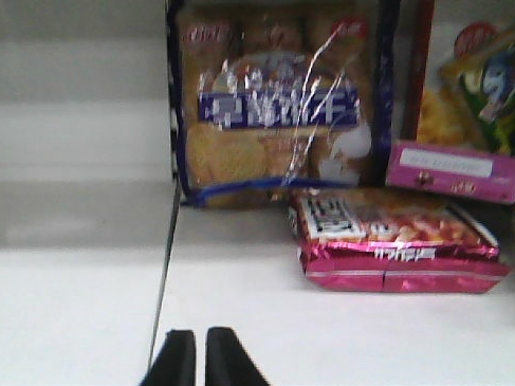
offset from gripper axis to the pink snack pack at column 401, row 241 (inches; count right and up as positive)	[5.1, -1.9]
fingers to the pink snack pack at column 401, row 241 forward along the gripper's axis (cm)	19.8
